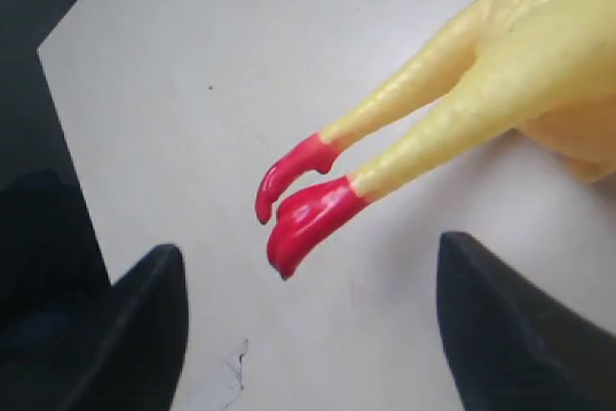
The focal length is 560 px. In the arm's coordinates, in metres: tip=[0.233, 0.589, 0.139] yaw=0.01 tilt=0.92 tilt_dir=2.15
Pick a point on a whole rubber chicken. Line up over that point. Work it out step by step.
Whole rubber chicken: pixel (547, 61)
Where the gripper would land: (504, 322)
Gap right in the picture: about 0.046 m
Gap up in the picture: about 0.064 m
Picture right, in the arm's axes = (cos(yaw), sin(yaw)) = (cos(0.01), sin(0.01)) = (1.000, 0.010)
Picture up, in the arm's axes = (-sin(yaw), cos(yaw)) = (-0.010, 1.000)
Move = gap right * picture right + gap up * picture up = 0.046 * (1.000, 0.010) + 0.064 * (-0.010, 1.000) = (0.045, 0.064) m
New position = tip + move = (0.233, 0.589) + (0.045, 0.064) = (0.278, 0.653) m
Distance to move = sqrt(0.045^2 + 0.064^2) = 0.078 m
Lined up to begin with (within 0.02 m)? 0.078 >= 0.02, so no
